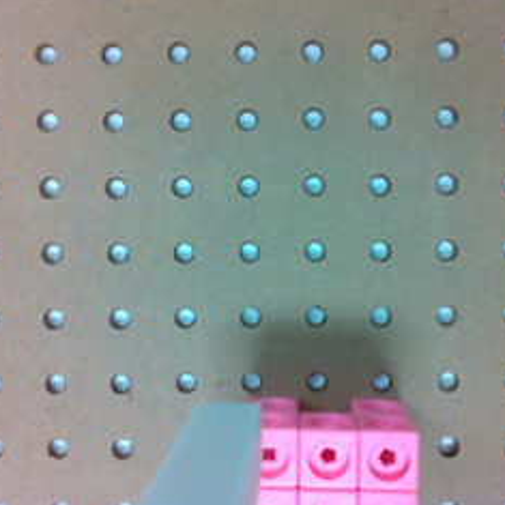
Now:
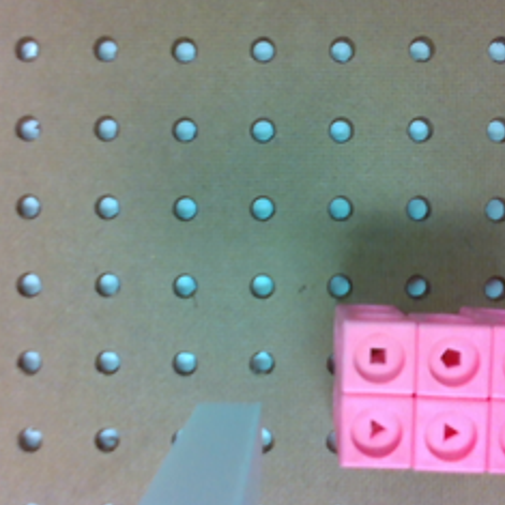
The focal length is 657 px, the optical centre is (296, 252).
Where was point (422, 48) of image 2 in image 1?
[315, 183]
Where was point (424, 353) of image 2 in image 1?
[304, 453]
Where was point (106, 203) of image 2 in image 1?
[53, 314]
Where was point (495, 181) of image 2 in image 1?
[378, 293]
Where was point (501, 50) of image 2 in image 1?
[381, 184]
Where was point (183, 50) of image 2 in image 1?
[116, 186]
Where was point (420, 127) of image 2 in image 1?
[316, 248]
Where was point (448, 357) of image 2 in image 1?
[326, 455]
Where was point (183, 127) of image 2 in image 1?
[118, 250]
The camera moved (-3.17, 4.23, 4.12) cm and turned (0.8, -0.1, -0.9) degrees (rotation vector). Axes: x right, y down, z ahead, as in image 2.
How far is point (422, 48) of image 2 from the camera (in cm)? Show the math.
In image 1: (315, 183)
Lens distortion: small
Corrected for the turn = (315, 183) rotated by (-0.8, 0.1, 0.9) degrees = (317, 193)
Shift in y = 193 - 48 = 145 px
Pixels from centre = 193 - 252 = -59 px
Depth = (focal length · move down - pixels from centre · move ahead) / shift = (657 · 4.23 - (-59) · 4.12) / 145 = (2779.11 - (-243.08)) / 145 = 3022.19 / 145 = 20.8 cm
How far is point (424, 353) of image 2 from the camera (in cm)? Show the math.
In image 1: (304, 453)
Lens distortion: small
Corrected for the turn = (304, 453) rotated by (-0.8, 0.1, 0.9) degrees = (302, 463)
Shift in x = 302 - 424 = -122 px
Pixels from centre = 302 - 296 = 6 px
Depth = (focal length · move right - pixels from centre · move ahead) / shift = (657 · (-3.17) - 6 · 4.12) / (-122) = (-2082.69 - 24.72) / (-122) = -2107.41 / (-122) = 17.3 cm
